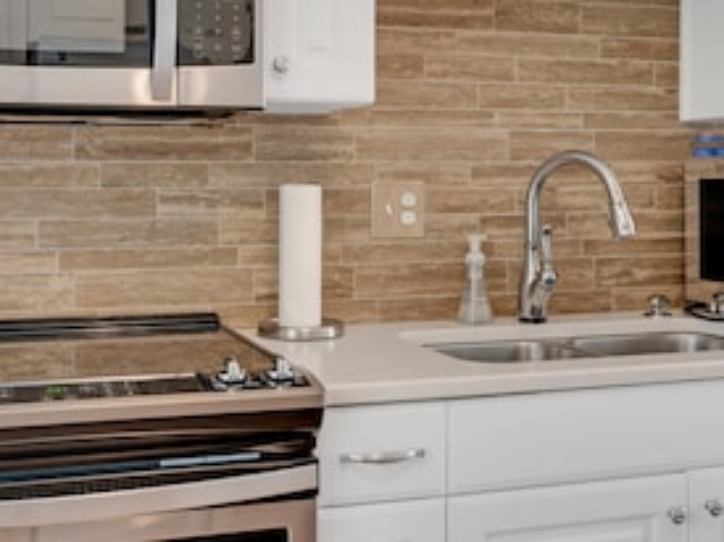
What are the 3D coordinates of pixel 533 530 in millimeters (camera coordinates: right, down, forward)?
(296, 448, 1930)

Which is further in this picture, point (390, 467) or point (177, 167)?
point (177, 167)

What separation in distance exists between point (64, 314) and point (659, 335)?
134cm

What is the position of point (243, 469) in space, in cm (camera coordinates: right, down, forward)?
(-18, 30, 167)

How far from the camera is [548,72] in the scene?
2588mm

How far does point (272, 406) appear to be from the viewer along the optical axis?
5.51 feet

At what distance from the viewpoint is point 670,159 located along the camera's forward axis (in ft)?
8.95

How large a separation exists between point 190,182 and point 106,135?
0.68ft

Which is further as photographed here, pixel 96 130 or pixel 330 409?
pixel 96 130

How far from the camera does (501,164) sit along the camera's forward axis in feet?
8.40

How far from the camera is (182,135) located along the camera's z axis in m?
2.27

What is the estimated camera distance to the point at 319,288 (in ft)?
7.45

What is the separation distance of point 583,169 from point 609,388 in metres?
0.82

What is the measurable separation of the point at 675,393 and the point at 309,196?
0.80 metres

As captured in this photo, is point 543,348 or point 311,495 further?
point 543,348

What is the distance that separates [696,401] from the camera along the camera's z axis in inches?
80.5

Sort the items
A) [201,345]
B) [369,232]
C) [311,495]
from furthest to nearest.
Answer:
1. [369,232]
2. [201,345]
3. [311,495]

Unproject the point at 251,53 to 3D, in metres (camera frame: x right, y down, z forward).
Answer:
(-0.20, -0.39, 1.90)

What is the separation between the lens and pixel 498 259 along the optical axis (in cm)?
257

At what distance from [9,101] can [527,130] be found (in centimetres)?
128

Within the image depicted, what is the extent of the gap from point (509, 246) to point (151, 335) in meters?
0.90

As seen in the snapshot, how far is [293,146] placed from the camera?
2365 millimetres

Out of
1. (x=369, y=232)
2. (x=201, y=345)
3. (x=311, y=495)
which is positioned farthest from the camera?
(x=369, y=232)
